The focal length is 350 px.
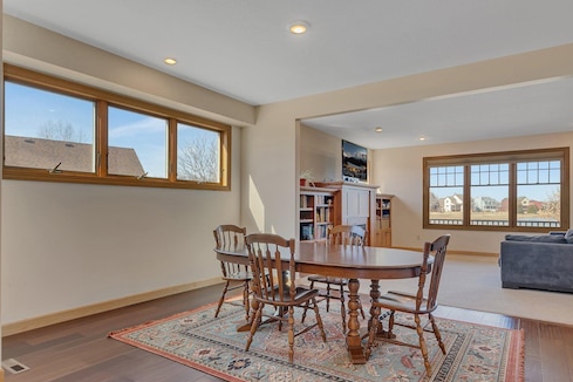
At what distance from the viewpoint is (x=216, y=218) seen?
16.8 ft

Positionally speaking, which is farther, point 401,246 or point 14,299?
point 401,246

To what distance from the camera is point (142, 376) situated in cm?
235

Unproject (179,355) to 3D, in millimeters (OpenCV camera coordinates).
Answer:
(-787, 1228, 2645)

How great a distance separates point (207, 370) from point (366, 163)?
7057 millimetres

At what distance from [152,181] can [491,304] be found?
4213 mm

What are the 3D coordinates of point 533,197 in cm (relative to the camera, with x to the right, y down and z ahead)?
(535, 14, 733)

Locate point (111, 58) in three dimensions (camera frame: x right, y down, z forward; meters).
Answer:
(-1.74, -1.33, 3.72)

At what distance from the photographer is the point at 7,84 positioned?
331 centimetres

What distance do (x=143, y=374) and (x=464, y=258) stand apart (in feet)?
22.7

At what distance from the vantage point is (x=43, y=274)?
3398 millimetres

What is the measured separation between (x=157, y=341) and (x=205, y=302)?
1127mm

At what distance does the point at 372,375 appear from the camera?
2.25m

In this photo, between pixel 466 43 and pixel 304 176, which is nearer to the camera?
pixel 466 43

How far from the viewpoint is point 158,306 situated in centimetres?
395

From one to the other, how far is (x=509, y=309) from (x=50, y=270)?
15.3 ft

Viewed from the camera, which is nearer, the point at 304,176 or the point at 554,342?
the point at 554,342

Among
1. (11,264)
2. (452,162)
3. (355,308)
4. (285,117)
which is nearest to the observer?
(355,308)

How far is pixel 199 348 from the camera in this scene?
2749 mm

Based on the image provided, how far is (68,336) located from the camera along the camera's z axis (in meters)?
3.08

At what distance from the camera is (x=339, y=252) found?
9.72ft

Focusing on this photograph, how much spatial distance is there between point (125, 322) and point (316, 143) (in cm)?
455

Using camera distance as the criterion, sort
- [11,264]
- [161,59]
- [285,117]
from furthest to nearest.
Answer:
1. [285,117]
2. [161,59]
3. [11,264]
